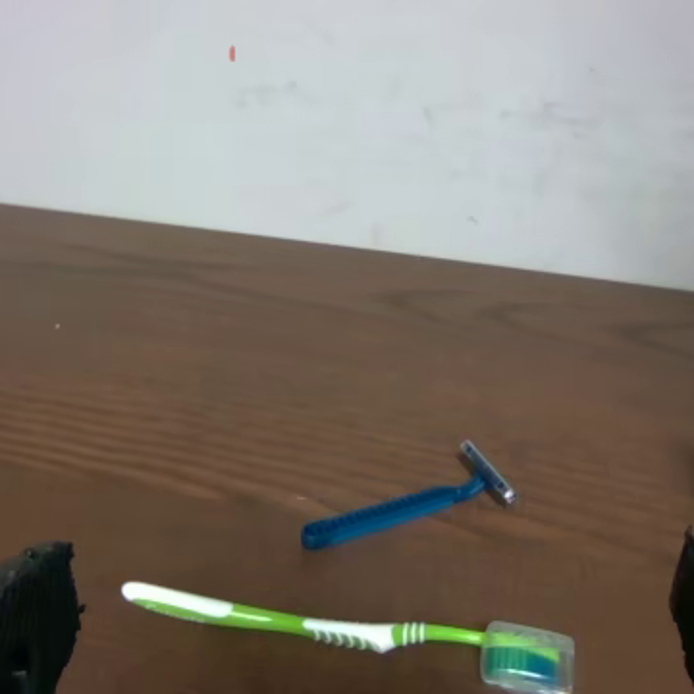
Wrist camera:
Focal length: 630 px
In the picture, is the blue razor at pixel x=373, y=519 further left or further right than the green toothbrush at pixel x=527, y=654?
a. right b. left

b

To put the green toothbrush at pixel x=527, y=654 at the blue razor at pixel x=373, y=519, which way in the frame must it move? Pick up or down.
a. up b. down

a

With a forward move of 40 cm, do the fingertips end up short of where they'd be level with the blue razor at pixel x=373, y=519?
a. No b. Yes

a

